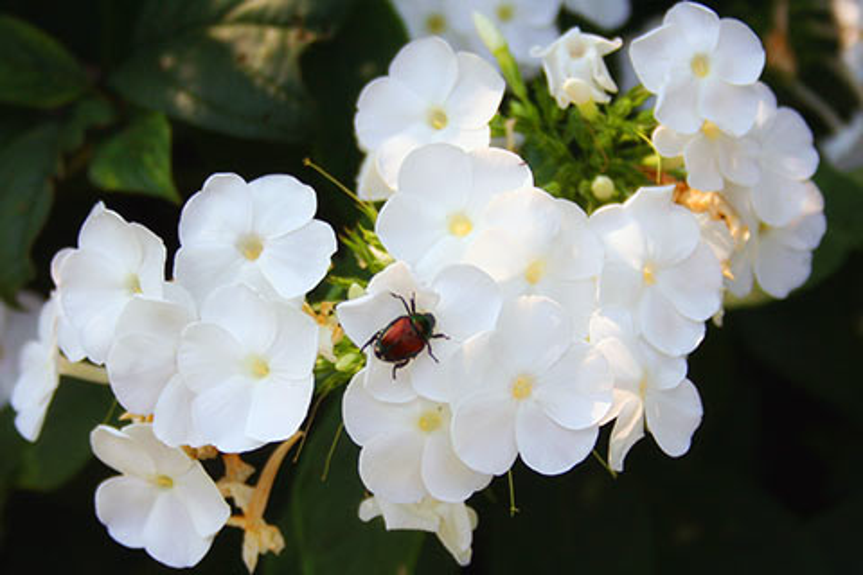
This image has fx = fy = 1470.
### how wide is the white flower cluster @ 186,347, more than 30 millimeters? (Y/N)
Y

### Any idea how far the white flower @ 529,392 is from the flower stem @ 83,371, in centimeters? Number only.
8.9

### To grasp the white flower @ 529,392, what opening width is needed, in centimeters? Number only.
2.9

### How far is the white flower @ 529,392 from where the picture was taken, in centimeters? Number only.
24.4

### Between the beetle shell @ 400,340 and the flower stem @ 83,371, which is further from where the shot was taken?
flower stem

